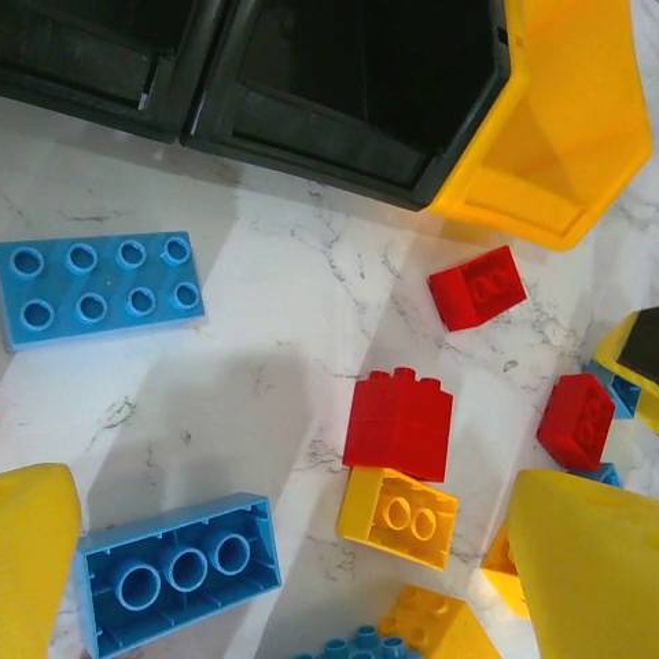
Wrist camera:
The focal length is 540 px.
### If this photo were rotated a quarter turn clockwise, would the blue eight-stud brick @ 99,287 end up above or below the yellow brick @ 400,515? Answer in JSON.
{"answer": "above"}

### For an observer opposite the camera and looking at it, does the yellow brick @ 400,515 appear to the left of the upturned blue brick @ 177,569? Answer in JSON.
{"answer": "yes"}

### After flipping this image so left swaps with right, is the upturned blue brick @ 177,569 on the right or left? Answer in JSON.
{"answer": "right"}

